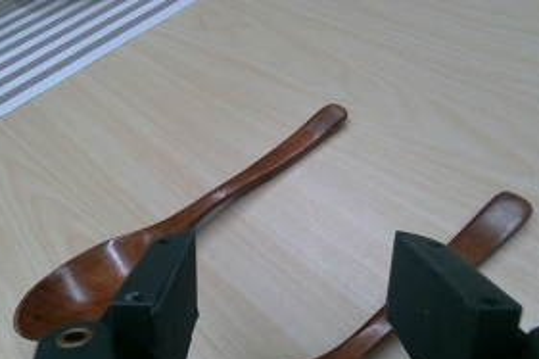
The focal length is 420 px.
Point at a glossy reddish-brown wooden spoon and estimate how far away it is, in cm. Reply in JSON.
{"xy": [68, 298], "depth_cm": 17.5}
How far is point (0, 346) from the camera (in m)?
0.178
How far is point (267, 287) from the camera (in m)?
0.175
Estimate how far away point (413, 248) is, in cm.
9.2
